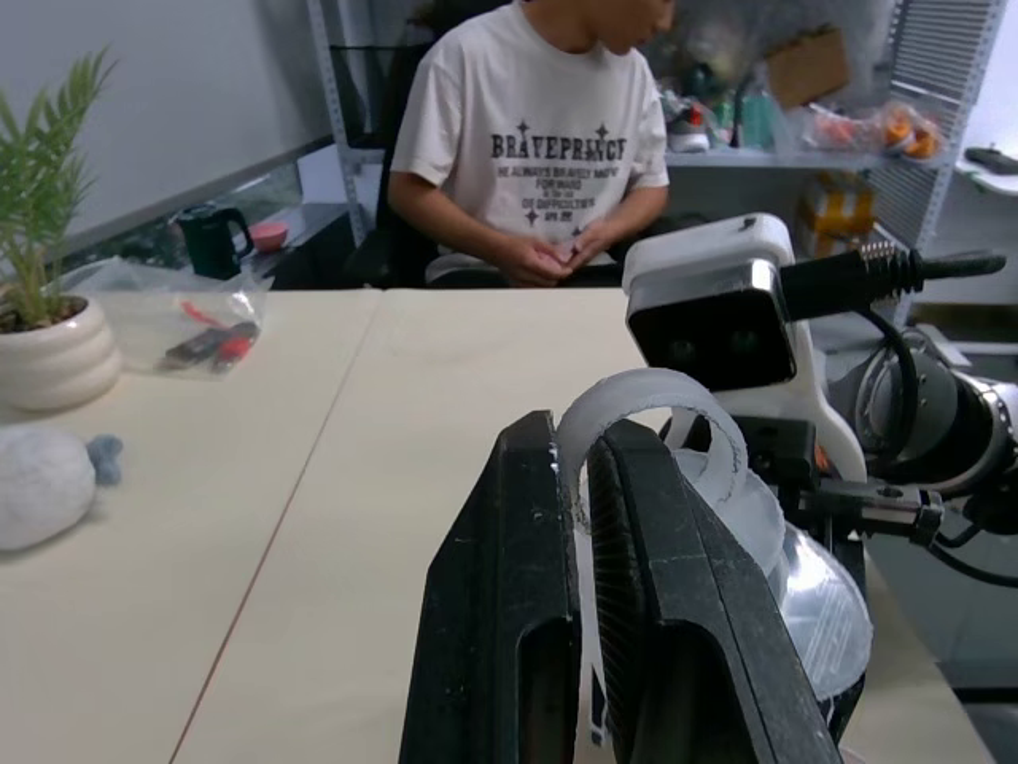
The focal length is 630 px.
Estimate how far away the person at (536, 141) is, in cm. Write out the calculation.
Real size ≈ 45.8 cm
Edges: (396, 138), (665, 145)
Size in pixels = √((665 - 396)² + (145 - 138)²) = 269 px
Depth = focal length × real size / size in pixels = 630 × 45.8 / 269 = 107.3 cm
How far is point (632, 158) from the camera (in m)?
1.064
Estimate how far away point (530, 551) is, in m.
0.065
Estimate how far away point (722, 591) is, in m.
0.064
